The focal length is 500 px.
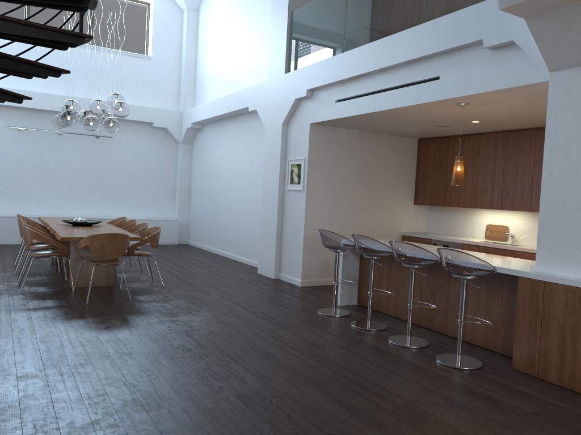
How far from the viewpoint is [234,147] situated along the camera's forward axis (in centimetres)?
1057

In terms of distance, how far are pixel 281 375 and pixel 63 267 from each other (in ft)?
19.1

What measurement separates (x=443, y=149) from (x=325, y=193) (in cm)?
214

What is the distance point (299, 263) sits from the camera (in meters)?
7.81

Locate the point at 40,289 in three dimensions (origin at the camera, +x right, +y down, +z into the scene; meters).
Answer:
(-3.24, 0.94, 6.51)

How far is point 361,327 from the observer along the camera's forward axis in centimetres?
540

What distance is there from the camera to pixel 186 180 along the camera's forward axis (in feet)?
42.0

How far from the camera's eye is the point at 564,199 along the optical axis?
4088 millimetres

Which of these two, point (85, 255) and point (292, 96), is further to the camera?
point (292, 96)

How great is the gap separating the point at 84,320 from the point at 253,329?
5.70 feet

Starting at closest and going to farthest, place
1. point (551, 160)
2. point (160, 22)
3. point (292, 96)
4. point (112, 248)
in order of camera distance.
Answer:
point (551, 160) → point (112, 248) → point (292, 96) → point (160, 22)

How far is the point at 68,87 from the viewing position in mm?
11558

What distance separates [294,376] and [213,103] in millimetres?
8036

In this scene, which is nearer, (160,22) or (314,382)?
(314,382)

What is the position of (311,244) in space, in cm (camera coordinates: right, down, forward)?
(32, 43, 780)

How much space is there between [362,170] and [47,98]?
7.37 m

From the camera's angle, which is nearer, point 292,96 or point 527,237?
point 527,237

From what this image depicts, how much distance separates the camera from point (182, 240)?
1285cm

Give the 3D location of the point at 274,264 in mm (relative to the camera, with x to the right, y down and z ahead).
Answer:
(-267, 781, 8295)

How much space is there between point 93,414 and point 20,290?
404 cm

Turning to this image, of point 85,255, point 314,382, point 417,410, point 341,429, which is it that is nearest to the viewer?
point 341,429

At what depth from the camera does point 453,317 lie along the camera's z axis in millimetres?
5239

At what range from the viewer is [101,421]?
297cm
